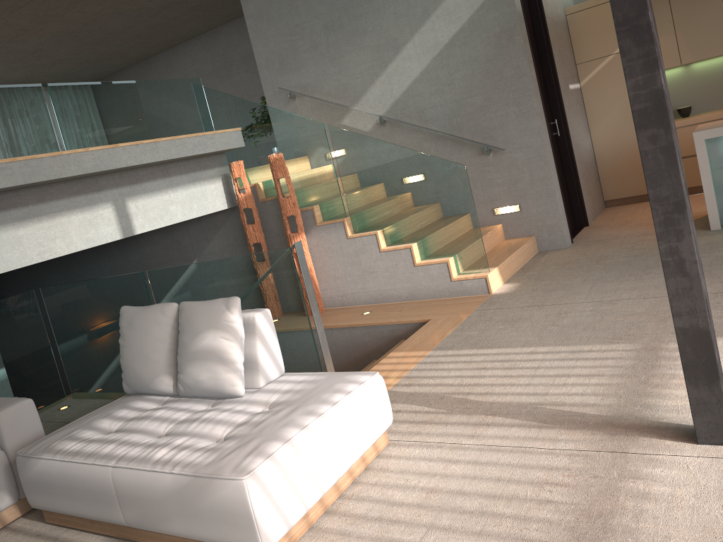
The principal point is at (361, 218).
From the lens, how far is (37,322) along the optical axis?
5.14 m

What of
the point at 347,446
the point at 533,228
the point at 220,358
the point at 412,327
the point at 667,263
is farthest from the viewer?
the point at 533,228

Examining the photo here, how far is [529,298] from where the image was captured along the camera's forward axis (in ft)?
16.2

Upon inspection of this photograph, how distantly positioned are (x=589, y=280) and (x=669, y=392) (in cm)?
216

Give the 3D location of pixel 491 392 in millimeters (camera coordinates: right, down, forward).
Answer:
(703, 940, 3367)

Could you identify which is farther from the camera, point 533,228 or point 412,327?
point 533,228

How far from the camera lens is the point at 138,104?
5590 millimetres

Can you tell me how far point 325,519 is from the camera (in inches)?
100

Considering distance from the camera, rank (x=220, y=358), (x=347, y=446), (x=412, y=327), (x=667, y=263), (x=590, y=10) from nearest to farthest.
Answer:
(x=667, y=263) → (x=347, y=446) → (x=220, y=358) → (x=412, y=327) → (x=590, y=10)

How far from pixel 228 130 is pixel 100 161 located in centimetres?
151

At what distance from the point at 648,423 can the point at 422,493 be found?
3.34 ft

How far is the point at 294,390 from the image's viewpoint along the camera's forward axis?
2.99 meters

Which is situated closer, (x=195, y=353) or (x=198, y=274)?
(x=195, y=353)

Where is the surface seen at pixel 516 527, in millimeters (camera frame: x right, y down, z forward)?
(549, 1096, 2212)

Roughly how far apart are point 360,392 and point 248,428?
529 mm

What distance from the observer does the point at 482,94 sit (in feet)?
21.1

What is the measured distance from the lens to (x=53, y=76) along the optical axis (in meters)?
12.1

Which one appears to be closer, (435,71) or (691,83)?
(435,71)

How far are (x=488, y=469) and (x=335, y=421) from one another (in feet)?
2.22

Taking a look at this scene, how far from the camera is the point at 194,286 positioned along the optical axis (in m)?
4.18

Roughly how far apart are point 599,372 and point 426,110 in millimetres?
4068

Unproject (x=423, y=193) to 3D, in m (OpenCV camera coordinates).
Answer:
(0.55, -0.23, 5.53)

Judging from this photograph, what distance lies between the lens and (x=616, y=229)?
6634mm
